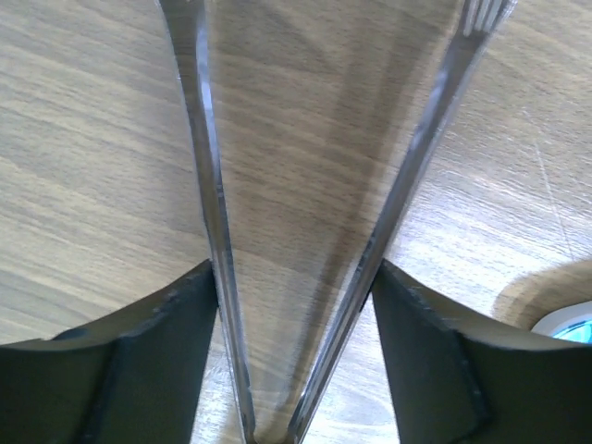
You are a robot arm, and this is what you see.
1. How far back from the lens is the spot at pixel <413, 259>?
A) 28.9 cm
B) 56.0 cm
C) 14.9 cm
C
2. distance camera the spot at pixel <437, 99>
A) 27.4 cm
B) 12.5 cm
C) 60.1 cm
B
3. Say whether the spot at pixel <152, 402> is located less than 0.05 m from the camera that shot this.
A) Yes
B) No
B
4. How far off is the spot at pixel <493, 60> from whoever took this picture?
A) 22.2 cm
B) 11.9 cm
B
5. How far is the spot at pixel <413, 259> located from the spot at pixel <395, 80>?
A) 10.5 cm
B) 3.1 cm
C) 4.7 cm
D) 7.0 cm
D
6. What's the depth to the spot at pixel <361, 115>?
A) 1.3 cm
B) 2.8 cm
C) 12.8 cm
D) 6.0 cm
C
